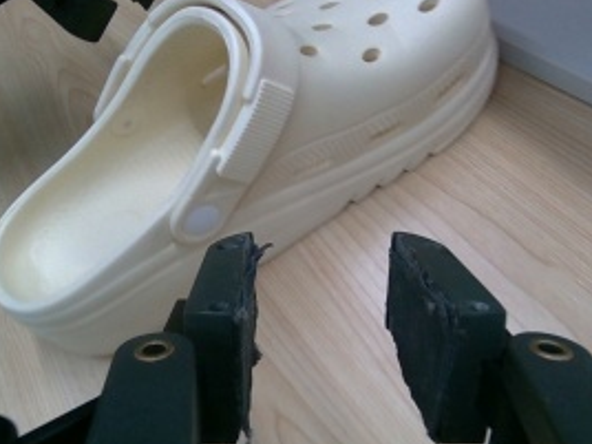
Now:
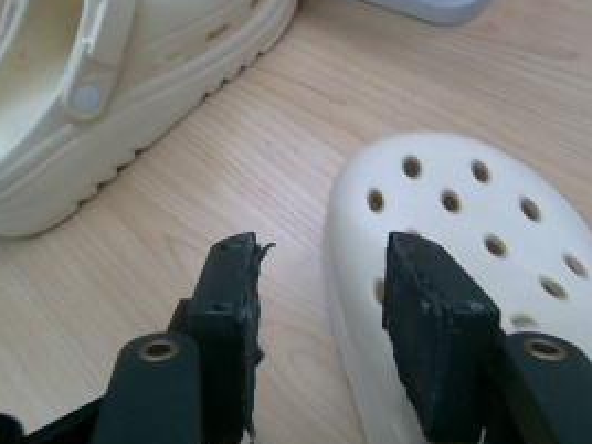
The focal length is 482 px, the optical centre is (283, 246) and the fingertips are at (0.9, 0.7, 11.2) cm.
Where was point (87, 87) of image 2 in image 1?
[205, 207]
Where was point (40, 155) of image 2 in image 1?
[130, 282]
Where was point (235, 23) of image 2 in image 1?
[410, 120]
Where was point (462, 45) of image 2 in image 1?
out of view
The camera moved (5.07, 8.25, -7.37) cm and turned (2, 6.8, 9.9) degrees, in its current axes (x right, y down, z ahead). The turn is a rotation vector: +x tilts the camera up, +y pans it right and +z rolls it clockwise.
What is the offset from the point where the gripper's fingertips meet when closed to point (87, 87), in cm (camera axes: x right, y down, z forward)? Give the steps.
In image 1: (205, 207)
Lens distortion: small
Without the rotation = (205, 207) rotated by (-2, -6.8, -9.9) degrees = (141, 242)
Parallax in y = 242 - 87 = 155 px
Pixels from centre = 242 - 246 = -4 px
Depth = (focal length · move down - pixels from centre · move ahead) / parallax = (482 · 8.25 - (-4) · (-7.37)) / 155 = (3976.5 - 29.48) / 155 = 3947.02 / 155 = 25.5 cm
Right of the camera ≈ -10.5 cm
Down from the camera ≈ -8.5 cm
Offset = (right, down, depth) - fingertips = (-10.5, -8.5, 25.5) - (0.9, 0.7, 11.2) = (-11.4, -9.2, 14.3) cm
Between the fingers? no
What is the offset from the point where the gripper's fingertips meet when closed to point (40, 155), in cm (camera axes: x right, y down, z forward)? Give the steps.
In image 1: (130, 282)
Lens distortion: small
Without the rotation = (130, 282) rotated by (-2, -6.8, -9.9) degrees = (74, 333)
Parallax in y = 333 - 155 = 178 px
Pixels from centre = 333 - 246 = 87 px
Depth = (focal length · move down - pixels from centre · move ahead) / parallax = (482 · 8.25 - 87 · (-7.37)) / 178 = (3976.5 - (-641.19)) / 178 = 4617.69 / 178 = 25.9 cm
Right of the camera = (x - centre x) · depth / focal length = (40 - 283) · 25.9 / 482 = -13.1 cm
Down from the camera = (y - centre y) · depth / focal length = (155 - 246) · 25.9 / 482 = -4.9 cm
Offset = (right, down, depth) - fingertips = (-13.1, -4.9, 25.9) - (0.9, 0.7, 11.2) = (-14.0, -5.6, 14.7) cm
Between the fingers? no
